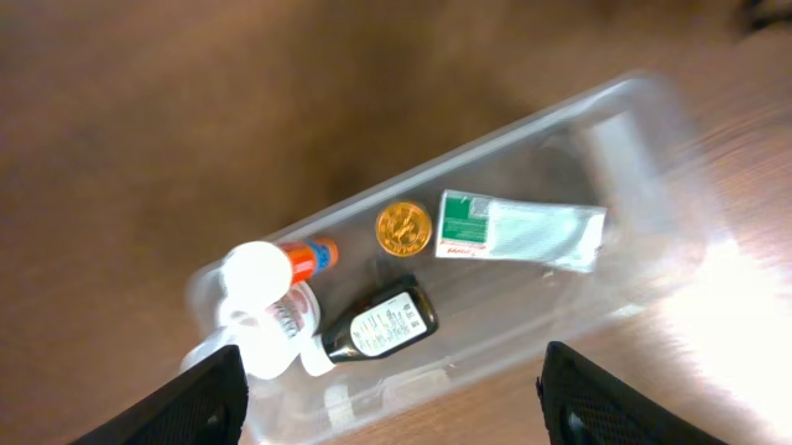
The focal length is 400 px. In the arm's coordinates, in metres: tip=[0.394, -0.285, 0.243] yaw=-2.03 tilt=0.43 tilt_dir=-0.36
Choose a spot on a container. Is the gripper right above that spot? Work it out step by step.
Container: pixel (603, 153)
Spot straight below the gripper: (407, 255)
Gap right in the image ≈ 0.160 m
Gap up in the image ≈ 0.087 m
Image right, in the arm's axes = (cos(yaw), sin(yaw)) = (cos(-2.03), sin(-2.03)) = (-0.443, -0.896)
Image up, in the arm's axes = (-sin(yaw), cos(yaw)) = (0.896, -0.443)
Move = gap right × image right + gap up × image up = 0.160 × (-0.443, -0.896) + 0.087 × (0.896, -0.443) = (0.007, -0.182) m
Target = tip + move = (0.394, -0.285) + (0.007, -0.182) = (0.401, -0.467) m
Distance to move = √(0.007² + (-0.182)²) = 0.182 m
Lined up (within 0.02 m)? 0.182 ≥ 0.02, so no
